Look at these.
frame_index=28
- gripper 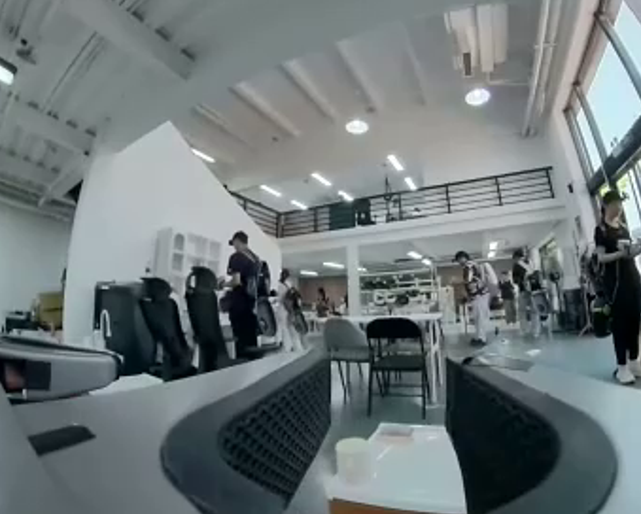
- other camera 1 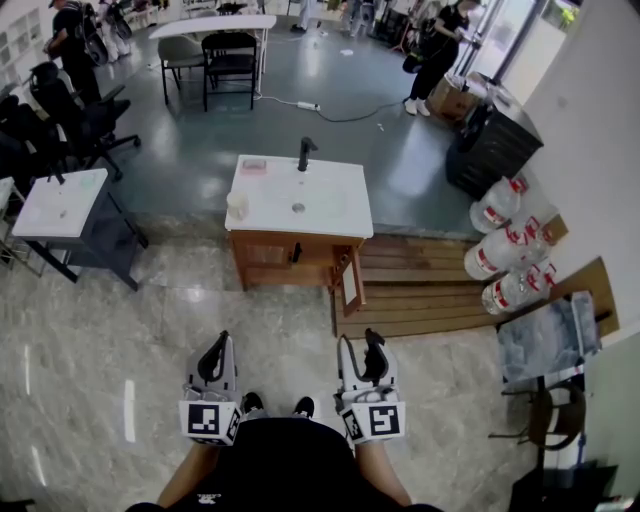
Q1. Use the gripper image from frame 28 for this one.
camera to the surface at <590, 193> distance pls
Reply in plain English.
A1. About 3.68 m.

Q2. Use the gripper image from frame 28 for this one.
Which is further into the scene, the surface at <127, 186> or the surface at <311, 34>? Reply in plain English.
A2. The surface at <127, 186> is deeper.

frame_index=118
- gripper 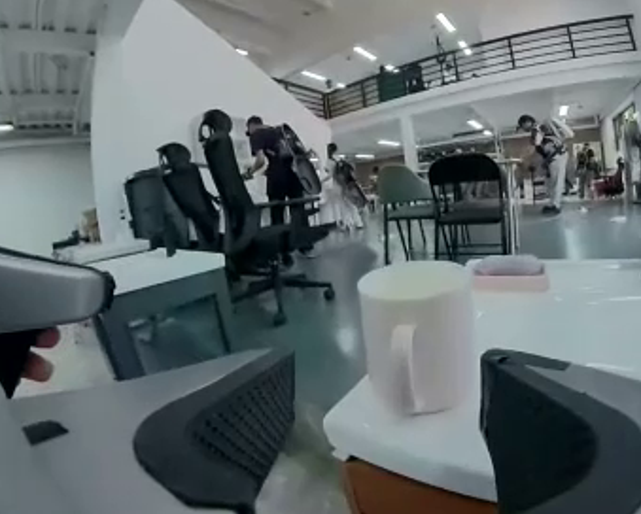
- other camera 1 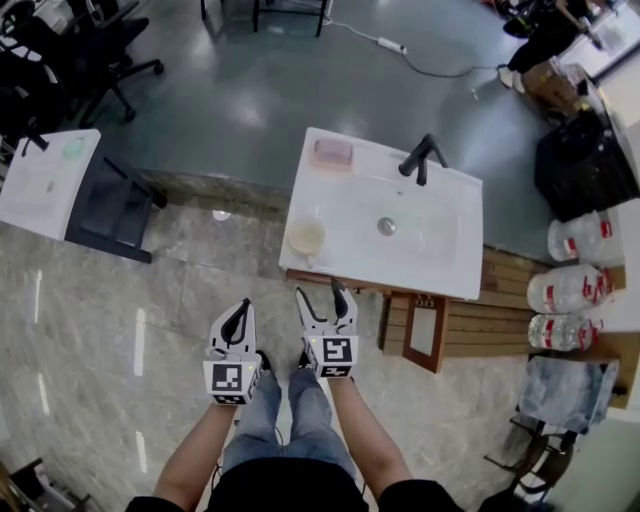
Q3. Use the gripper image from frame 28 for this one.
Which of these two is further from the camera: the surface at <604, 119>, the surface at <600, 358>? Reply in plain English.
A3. The surface at <604, 119> sits farther back.

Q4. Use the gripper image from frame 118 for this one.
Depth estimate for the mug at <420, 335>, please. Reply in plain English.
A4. Close to 0.16 m.

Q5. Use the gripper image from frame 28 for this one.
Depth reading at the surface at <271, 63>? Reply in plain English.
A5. 1.52 m or so.

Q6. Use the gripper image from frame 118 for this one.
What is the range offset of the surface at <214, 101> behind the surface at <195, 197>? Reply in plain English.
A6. I'd say 1.69 m.

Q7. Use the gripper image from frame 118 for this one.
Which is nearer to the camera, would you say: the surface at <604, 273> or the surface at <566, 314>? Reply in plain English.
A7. The surface at <566, 314> is closer to the camera.

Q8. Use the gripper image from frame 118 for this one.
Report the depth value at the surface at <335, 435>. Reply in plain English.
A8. Looks like 0.21 m.

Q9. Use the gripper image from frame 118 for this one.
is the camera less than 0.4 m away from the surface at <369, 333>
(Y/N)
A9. Y

